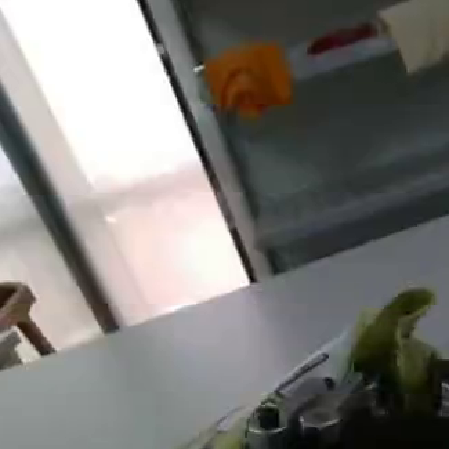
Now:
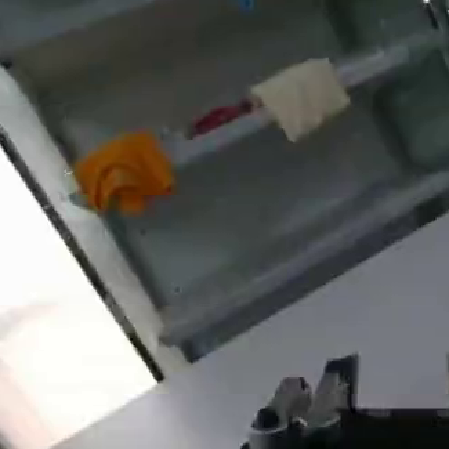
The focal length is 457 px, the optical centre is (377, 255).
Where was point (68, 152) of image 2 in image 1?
[197, 51]
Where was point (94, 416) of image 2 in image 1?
[182, 297]
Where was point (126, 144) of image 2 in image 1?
[254, 50]
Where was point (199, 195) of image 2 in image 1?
[307, 113]
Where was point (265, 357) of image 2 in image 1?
[367, 273]
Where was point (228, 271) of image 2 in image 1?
[321, 191]
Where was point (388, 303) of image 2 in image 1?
out of view
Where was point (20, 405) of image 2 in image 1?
[124, 273]
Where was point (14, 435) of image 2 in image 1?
[117, 298]
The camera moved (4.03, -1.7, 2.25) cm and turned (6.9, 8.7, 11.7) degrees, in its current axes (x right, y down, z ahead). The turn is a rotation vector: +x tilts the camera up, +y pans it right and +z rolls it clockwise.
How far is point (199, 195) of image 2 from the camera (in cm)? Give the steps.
Same point in image 1: (307, 113)
Lens distortion: small
Without the rotation = (307, 113) rotated by (-6.9, -8.7, -11.7) degrees = (215, 191)
Disparity in x = 215 - 199 = 16 px
Pixels from centre = 215 - 377 = -162 px
Depth = (focal length × move right - pixels from centre × move ahead) / disparity = (457 × 4.03 - (-162) × 2.25) / 16 = (1841.71 - (-364.5)) / 16 = 2206.21 / 16 = 137.9 cm
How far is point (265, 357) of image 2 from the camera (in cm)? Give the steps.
Same point in image 1: (367, 273)
Lens distortion: small
Without the rotation = (367, 273) rotated by (-6.9, -8.7, -11.7) degrees = (306, 338)
Disparity in x = 306 - 265 = 41 px
Pixels from centre = 306 - 377 = -71 px
Depth = (focal length × move right - pixels from centre × move ahead) / disparity = (457 × 4.03 - (-71) × 2.25) / 41 = (1841.71 - (-159.75)) / 41 = 2001.46 / 41 = 48.8 cm
